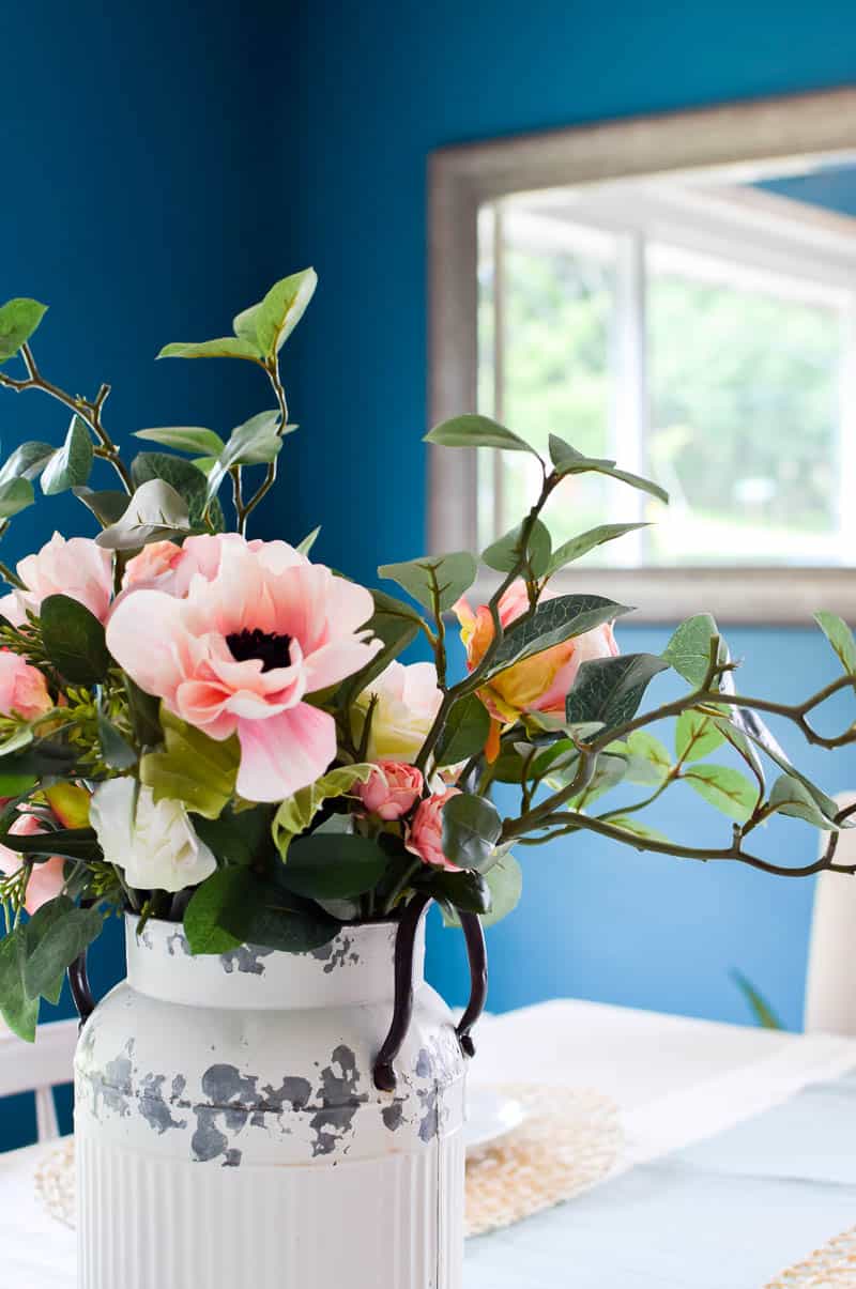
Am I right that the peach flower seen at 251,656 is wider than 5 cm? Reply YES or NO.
YES
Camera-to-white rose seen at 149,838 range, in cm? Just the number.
101.0
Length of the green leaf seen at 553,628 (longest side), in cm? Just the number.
6.5
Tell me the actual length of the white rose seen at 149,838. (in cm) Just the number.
5.8
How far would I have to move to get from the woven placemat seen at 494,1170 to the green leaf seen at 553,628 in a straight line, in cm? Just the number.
65.6
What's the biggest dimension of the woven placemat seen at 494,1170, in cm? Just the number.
39.7
